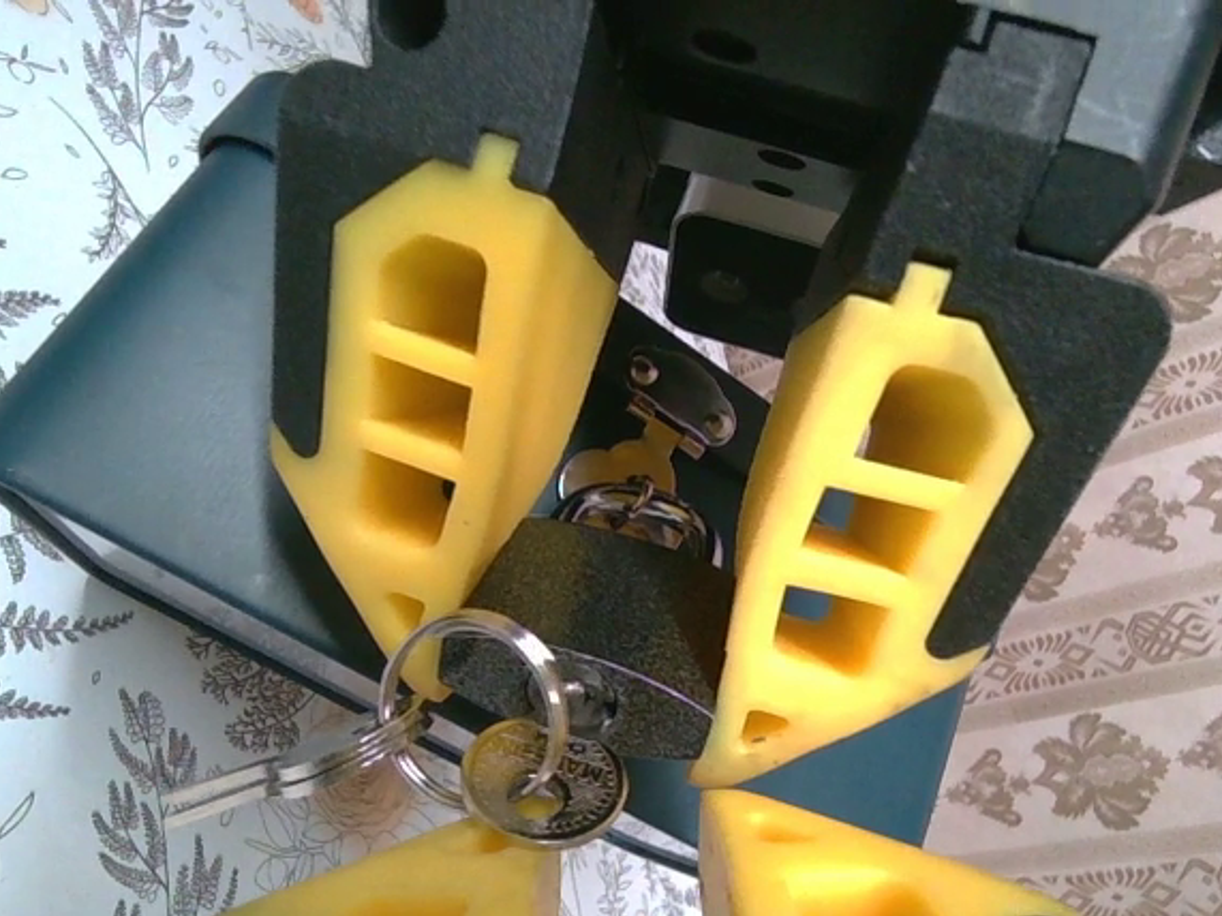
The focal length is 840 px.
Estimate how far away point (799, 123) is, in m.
0.094
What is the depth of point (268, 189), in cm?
11.8
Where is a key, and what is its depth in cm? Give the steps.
Location: (578, 803)
Opposite edges: (463, 763), (619, 810)
Size in the image = √((619 − 463)² + (810 − 763)²) = 163 px
Actual size ≈ 1.7 cm
Depth = focal length × actual size ÷ size in the image = 840 × 1.7 ÷ 163 = 8.8 cm
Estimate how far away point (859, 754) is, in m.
0.147
